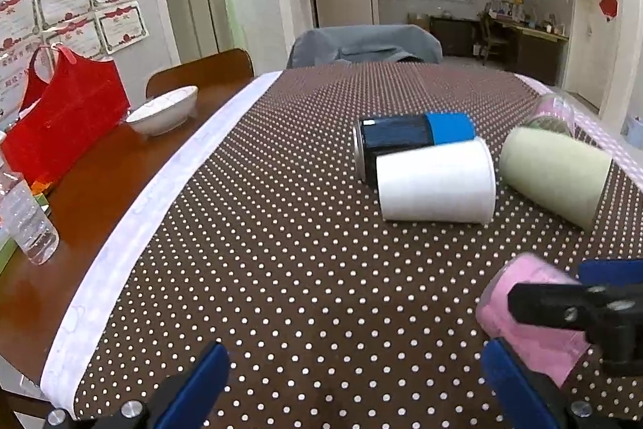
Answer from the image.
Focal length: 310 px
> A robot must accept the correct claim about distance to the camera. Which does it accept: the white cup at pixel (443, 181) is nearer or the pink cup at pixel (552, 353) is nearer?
the pink cup is nearer
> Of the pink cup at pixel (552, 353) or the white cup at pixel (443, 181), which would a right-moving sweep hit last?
the pink cup
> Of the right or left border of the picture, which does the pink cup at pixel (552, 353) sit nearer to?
right
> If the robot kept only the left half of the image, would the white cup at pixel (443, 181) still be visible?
no
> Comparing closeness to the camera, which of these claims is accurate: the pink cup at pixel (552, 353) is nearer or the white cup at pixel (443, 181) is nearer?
the pink cup is nearer
